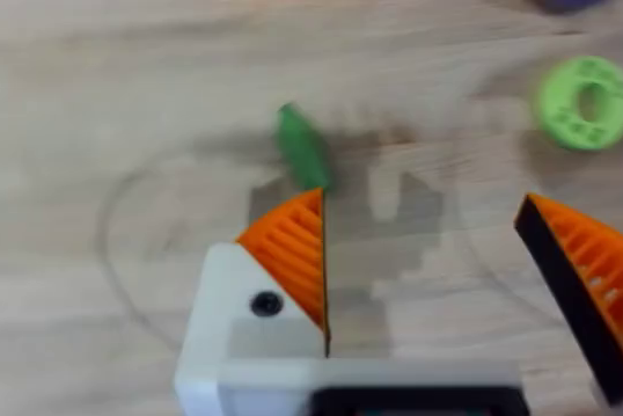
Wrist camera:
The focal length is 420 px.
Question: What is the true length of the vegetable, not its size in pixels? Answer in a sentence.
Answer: Tip to tip, the vegetable measures about 89 mm.

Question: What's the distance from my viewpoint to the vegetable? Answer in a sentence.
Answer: The distance from the camera to the vegetable is 407 mm.

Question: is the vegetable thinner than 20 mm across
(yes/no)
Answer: No.

